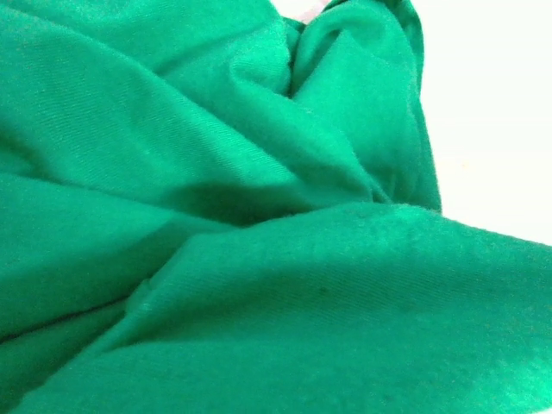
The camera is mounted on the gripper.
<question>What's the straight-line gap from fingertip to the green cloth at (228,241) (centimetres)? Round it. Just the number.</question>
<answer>3</answer>
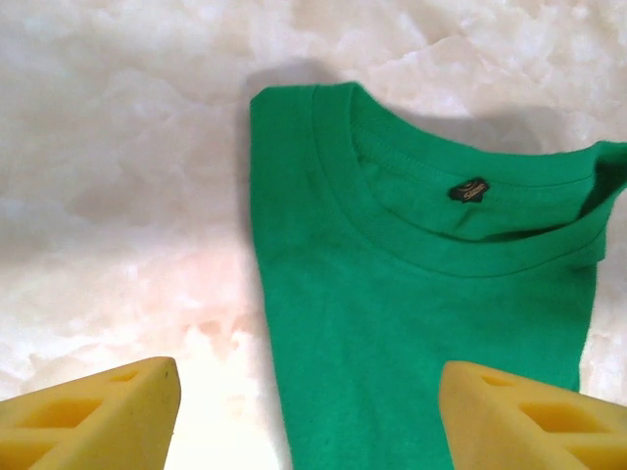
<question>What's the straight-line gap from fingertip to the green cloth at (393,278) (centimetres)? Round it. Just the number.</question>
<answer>12</answer>
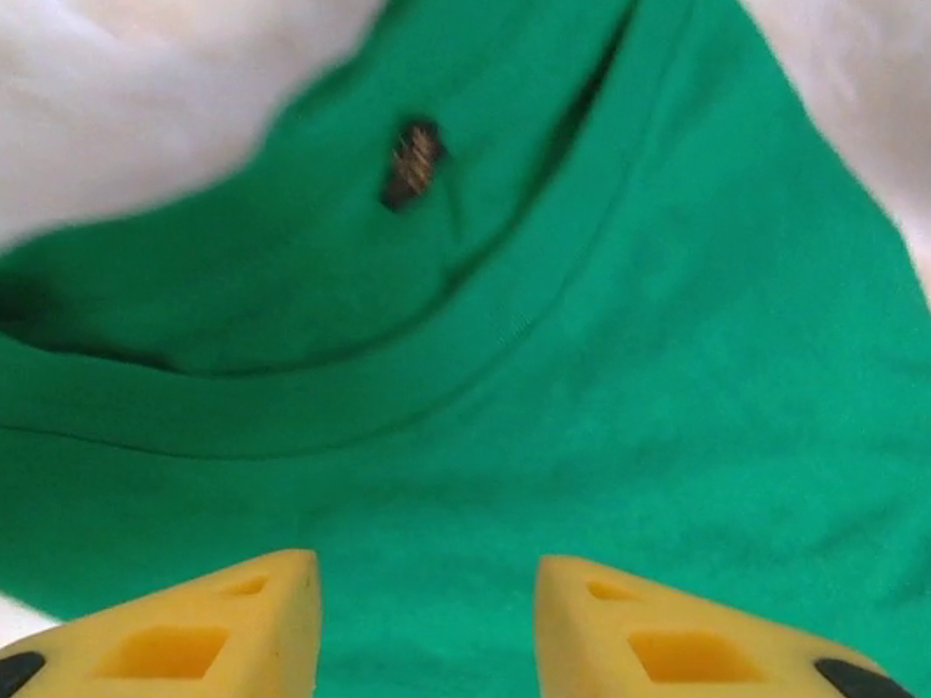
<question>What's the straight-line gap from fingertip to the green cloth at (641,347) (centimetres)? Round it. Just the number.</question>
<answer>10</answer>
